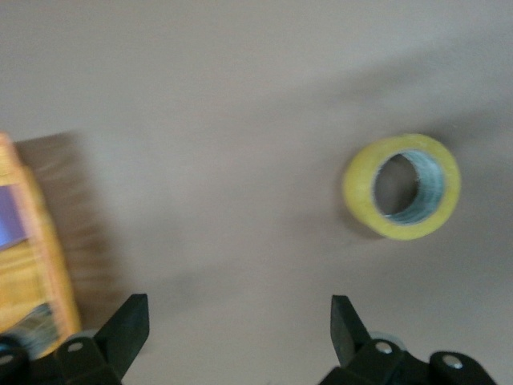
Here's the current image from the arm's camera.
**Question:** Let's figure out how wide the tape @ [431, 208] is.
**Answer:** 12.0 centimetres

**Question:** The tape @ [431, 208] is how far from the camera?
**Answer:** 34.3 centimetres

